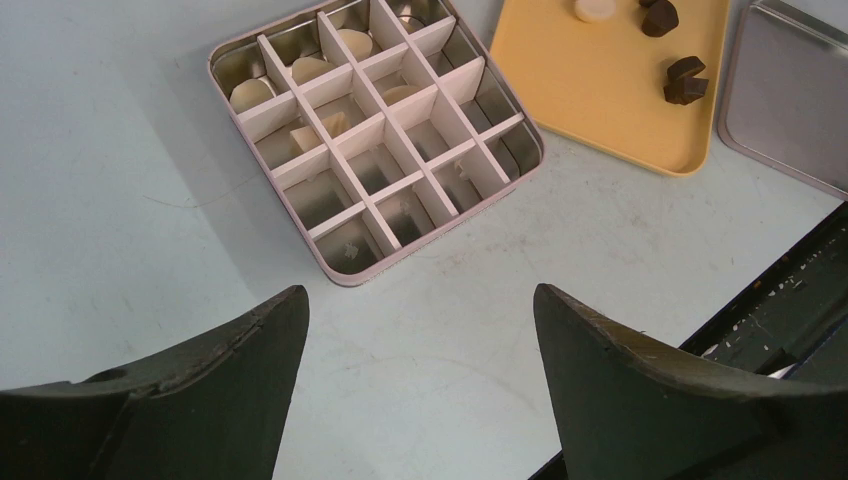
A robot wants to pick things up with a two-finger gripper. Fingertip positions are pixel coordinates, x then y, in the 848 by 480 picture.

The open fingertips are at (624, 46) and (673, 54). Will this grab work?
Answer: No

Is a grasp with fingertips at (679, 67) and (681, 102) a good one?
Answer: No

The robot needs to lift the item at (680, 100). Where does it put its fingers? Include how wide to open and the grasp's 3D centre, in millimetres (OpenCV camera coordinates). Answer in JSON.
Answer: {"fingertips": [[676, 43], [682, 126]], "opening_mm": 88, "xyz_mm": [242, -151, 409]}

